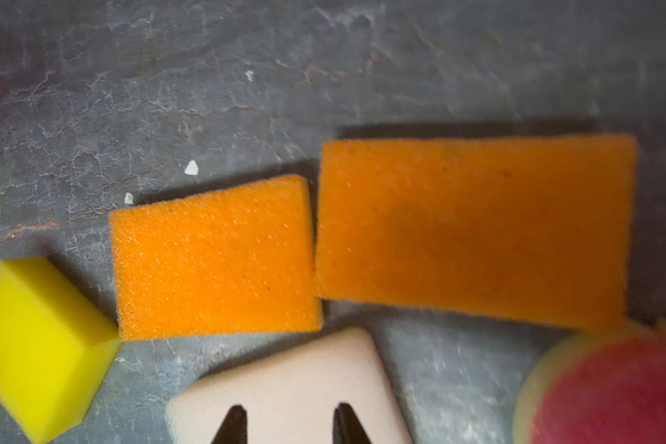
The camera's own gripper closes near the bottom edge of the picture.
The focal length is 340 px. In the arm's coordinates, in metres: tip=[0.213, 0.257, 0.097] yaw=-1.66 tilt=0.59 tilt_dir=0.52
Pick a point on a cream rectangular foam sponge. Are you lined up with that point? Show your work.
Cream rectangular foam sponge: pixel (279, 371)
Where the gripper would land: (330, 350)
Offset right in the picture ≈ -0.024 m
Offset up in the picture ≈ -0.011 m
Picture right, in the arm's axes = (cos(yaw), sin(yaw)) = (cos(-1.66), sin(-1.66)) = (-0.089, -0.996)
Picture up, in the arm's axes = (-sin(yaw), cos(yaw)) = (0.996, -0.089)
Move = offset right × picture right + offset up × picture up = -0.024 × (-0.089, -0.996) + (-0.011) × (0.996, -0.089) = (-0.009, 0.025) m
Goal = tip + move = (0.213, 0.257) + (-0.009, 0.025) = (0.204, 0.282) m
Distance to move = √((-0.009)² + 0.025²) = 0.027 m
Lined up (within 0.02 m)? 0.027 ≥ 0.02, so no
